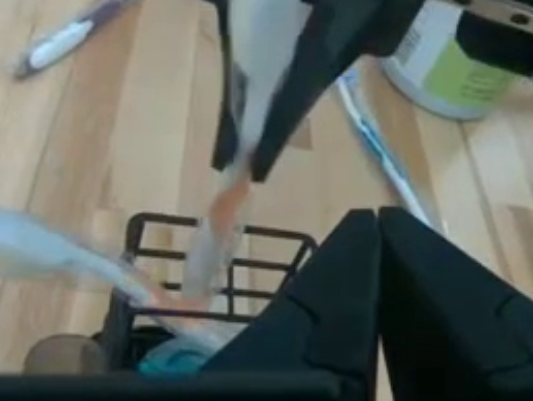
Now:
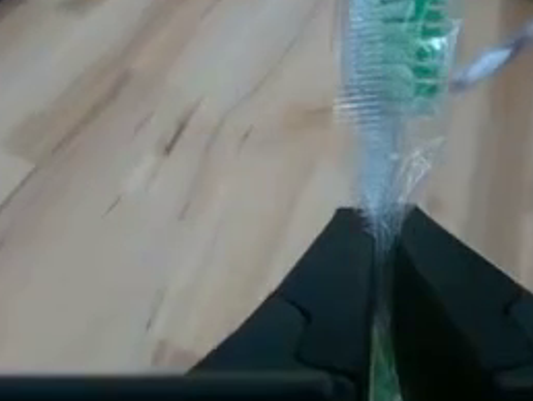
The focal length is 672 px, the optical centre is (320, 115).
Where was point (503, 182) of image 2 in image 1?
[69, 180]
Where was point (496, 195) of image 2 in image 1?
[57, 198]
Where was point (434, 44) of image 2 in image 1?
moved
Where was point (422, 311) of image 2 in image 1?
on the gripper
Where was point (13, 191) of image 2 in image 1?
out of view
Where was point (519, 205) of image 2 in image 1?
[87, 203]
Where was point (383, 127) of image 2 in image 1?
moved
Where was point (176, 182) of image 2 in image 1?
out of view
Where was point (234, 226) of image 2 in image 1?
out of view
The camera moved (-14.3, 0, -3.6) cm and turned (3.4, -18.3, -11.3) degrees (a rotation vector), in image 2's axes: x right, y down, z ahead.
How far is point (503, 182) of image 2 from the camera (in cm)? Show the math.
In image 1: (69, 180)
Lens distortion: small
Without the rotation = (69, 180) rotated by (-3.4, 18.3, 11.3) degrees = (281, 188)
Disparity in x = 281 − 503 = -222 px
Pixels from centre = 281 − 320 = -39 px
Depth = (focal length × move right − pixels from centre × move ahead) / disparity = (672 × (-14.3) − (-39) × (-3.6)) / (-222) = (-9609.6 − 140.4) / (-222) = -9750 / (-222) = 43.9 cm
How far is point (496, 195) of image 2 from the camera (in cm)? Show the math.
In image 1: (57, 198)
Lens distortion: small
Without the rotation = (57, 198) rotated by (-3.4, 18.3, 11.3) degrees = (268, 202)
Disparity in x = 268 − 496 = -228 px
Pixels from centre = 268 − 320 = -52 px
Depth = (focal length × move right − pixels from centre × move ahead) / disparity = (672 × (-14.3) − (-52) × (-3.6)) / (-228) = (-9609.6 − 187.2) / (-228) = -9796.8 / (-228) = 43.0 cm
